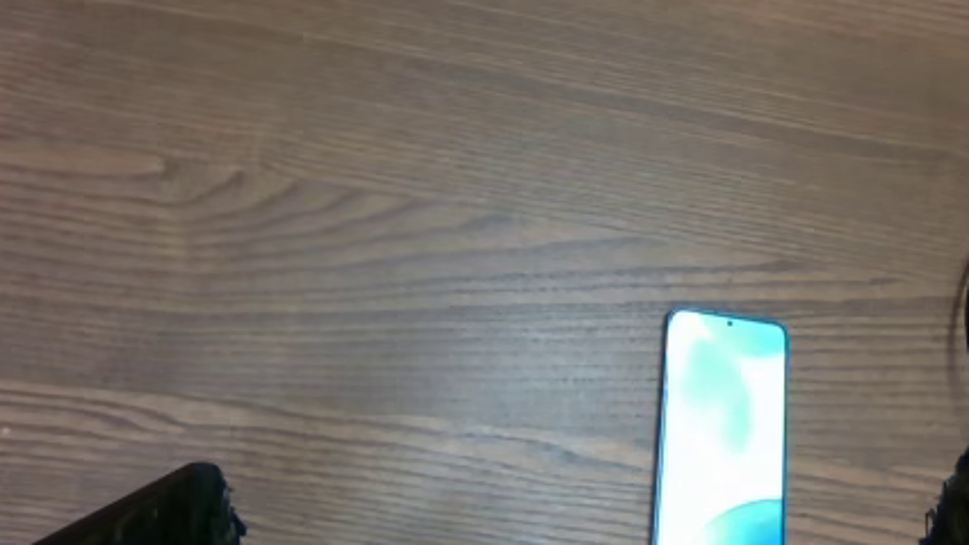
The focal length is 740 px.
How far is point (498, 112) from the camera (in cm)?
45.3
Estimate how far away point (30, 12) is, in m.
0.402
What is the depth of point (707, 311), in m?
0.442
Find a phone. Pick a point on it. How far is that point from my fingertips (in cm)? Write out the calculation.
Where the fingertips would meet: pixel (589, 507), depth ≈ 9.5 cm
Phone: pixel (719, 509), depth ≈ 40.8 cm
Ahead = object depth - fingertip depth = 40.8 - 9.5 = 31.3 cm
Right of the fingertips ≈ 6.9 cm
Down from the fingertips ≈ 11.2 cm
Total distance = √(ahead² + right² + down²) = √(31.3² + 6.9² + 11.2²) = 34.0 cm
